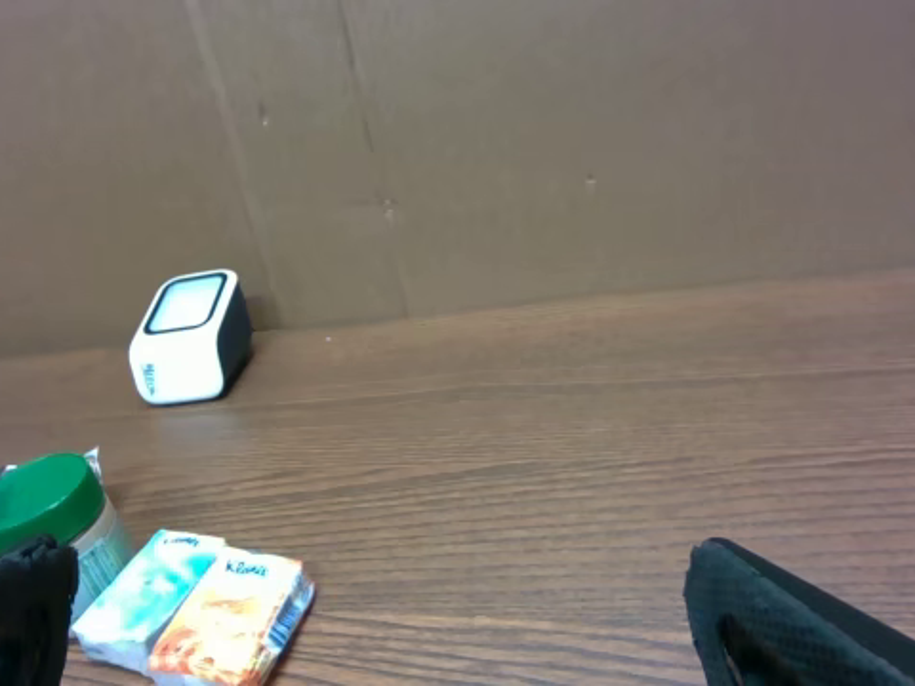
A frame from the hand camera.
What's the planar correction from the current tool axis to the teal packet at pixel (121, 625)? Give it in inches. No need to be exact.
Go 5 inches left and 7 inches down.
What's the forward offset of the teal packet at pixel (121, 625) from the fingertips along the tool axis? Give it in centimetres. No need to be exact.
Looks like 15 centimetres.
